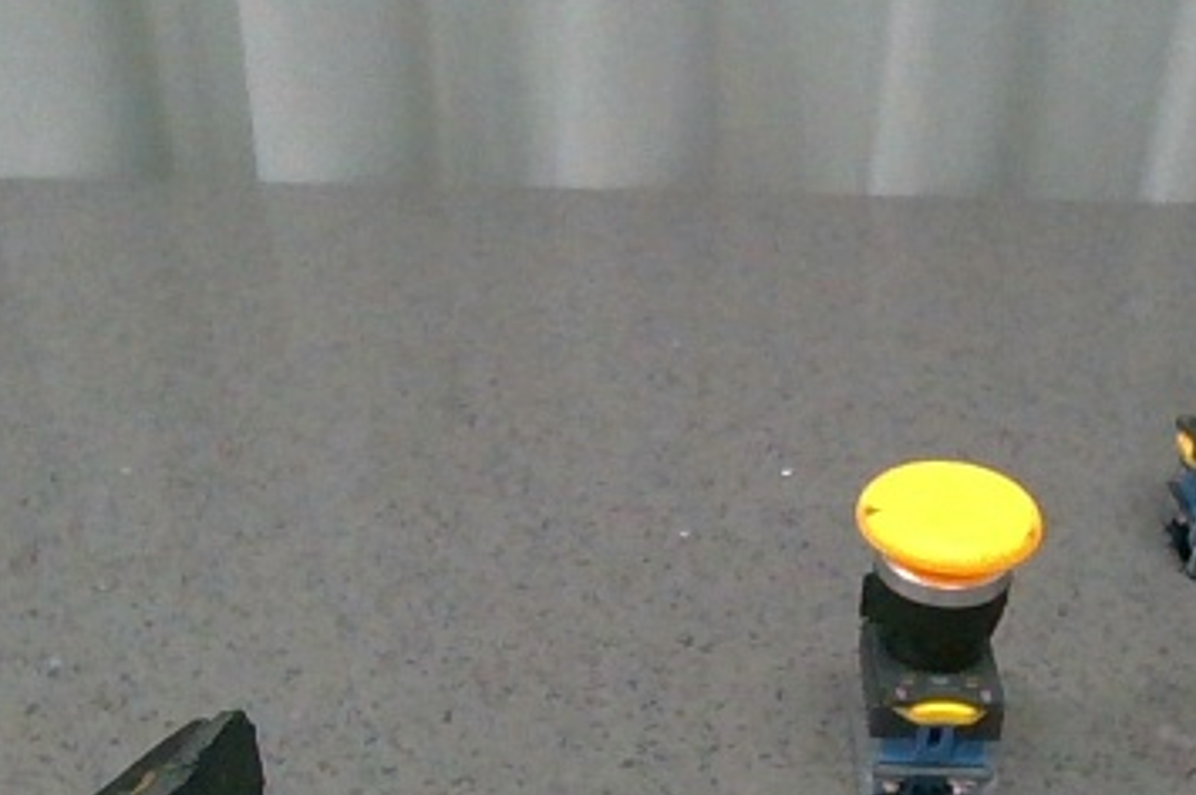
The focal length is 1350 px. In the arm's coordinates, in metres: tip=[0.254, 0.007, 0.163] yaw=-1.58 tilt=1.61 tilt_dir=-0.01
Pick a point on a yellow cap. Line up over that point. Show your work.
Yellow cap: pixel (951, 523)
Spot straight below the gripper: below the image
Gap right in the image ≈ 0.051 m
Gap up in the image ≈ 0.163 m
Image right, in the arm's axes = (cos(yaw), sin(yaw)) = (cos(-1.58), sin(-1.58)) = (-0.009, -1.000)
Image up, in the arm's axes = (-sin(yaw), cos(yaw)) = (1.000, -0.009)
Move = gap right × image right + gap up × image up = 0.051 × (-0.009, -1.000) + 0.163 × (1.000, -0.009) = (0.163, -0.052) m
Goal = tip + move = (0.254, 0.007) + (0.163, -0.052) = (0.417, -0.045) m
Length of the move = √(0.163² + (-0.052)²) = 0.171 m
Lined up before moving (within 0.02 m)? 0.171 ≥ 0.02, so no
